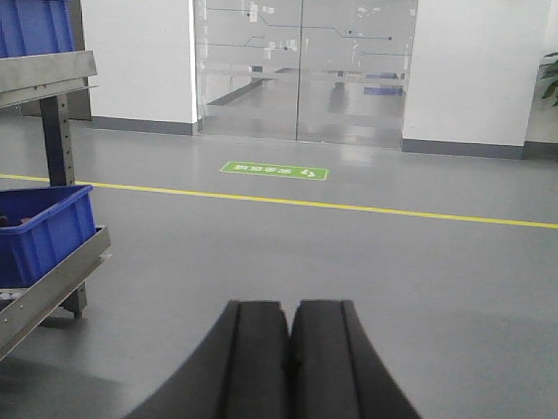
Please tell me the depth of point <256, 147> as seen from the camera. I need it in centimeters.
Around 394.3 centimeters.
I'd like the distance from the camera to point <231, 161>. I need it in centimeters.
Depth: 355.0 centimeters.
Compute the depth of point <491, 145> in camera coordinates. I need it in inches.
Depth: 152.7 inches.
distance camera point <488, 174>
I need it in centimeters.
It's about 345.3 centimeters away.
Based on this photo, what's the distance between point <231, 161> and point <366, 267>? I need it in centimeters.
Around 172.7 centimeters, point to point.
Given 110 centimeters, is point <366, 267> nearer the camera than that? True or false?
False.
